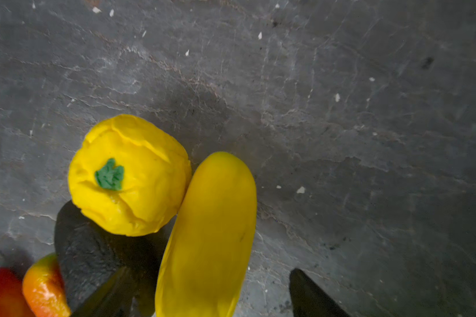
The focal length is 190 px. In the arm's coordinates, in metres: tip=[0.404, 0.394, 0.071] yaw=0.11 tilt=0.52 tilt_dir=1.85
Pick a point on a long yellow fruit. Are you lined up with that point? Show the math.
Long yellow fruit: pixel (205, 259)
Going straight down, the gripper lands at: (211, 275)
Gap right in the image ≈ -0.003 m
Gap up in the image ≈ 0.007 m
Image right, in the arm's axes = (cos(yaw), sin(yaw)) = (cos(0.11), sin(0.11)) = (0.994, 0.110)
Image up, in the arm's axes = (-sin(yaw), cos(yaw)) = (-0.110, 0.994)
Move = gap right · image right + gap up · image up = -0.003 · (0.994, 0.110) + 0.007 · (-0.110, 0.994) = (-0.004, 0.007) m
New position = tip + move = (0.404, 0.394) + (-0.004, 0.007) = (0.400, 0.401) m
Distance to move = √((-0.004)² + 0.007²) = 0.008 m
Lined up (within 0.02 m)? 0.008 < 0.02, so yes
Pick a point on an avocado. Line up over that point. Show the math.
Avocado: pixel (94, 252)
Going straight down, the gripper lands at: (211, 275)
Gap right in the image ≈ -0.074 m
Gap up in the image ≈ 0.003 m
Image right, in the arm's axes = (cos(yaw), sin(yaw)) = (cos(0.11), sin(0.11)) = (0.994, 0.110)
Image up, in the arm's axes = (-sin(yaw), cos(yaw)) = (-0.110, 0.994)
Move = gap right · image right + gap up · image up = -0.074 · (0.994, 0.110) + 0.003 · (-0.110, 0.994) = (-0.074, -0.005) m
New position = tip + move = (0.404, 0.394) + (-0.074, -0.005) = (0.330, 0.389) m
Distance to move = √((-0.074)² + (-0.005)²) = 0.074 m
Lined up to begin with (within 0.02 m)? 0.074 ≥ 0.02, so no
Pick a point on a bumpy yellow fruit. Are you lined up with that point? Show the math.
Bumpy yellow fruit: pixel (133, 211)
Going straight down, the gripper lands at: (211, 275)
Gap right in the image ≈ -0.040 m
Gap up in the image ≈ 0.030 m
Image right, in the arm's axes = (cos(yaw), sin(yaw)) = (cos(0.11), sin(0.11)) = (0.994, 0.110)
Image up, in the arm's axes = (-sin(yaw), cos(yaw)) = (-0.110, 0.994)
Move = gap right · image right + gap up · image up = -0.040 · (0.994, 0.110) + 0.030 · (-0.110, 0.994) = (-0.043, 0.025) m
New position = tip + move = (0.404, 0.394) + (-0.043, 0.025) = (0.361, 0.419) m
Distance to move = √((-0.043)² + 0.025²) = 0.050 m
Lined up (within 0.02 m)? 0.050 ≥ 0.02, so no
